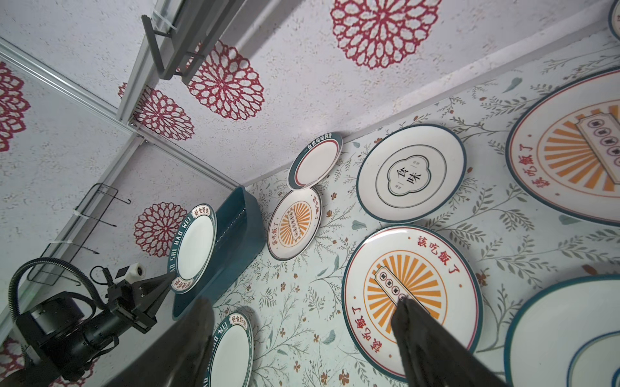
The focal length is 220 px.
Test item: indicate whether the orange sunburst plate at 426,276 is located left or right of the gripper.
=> right
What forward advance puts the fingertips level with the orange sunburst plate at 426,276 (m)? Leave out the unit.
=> 0.144
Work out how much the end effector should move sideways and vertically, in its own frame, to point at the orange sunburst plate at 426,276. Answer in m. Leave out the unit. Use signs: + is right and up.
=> (0.160, -0.140)
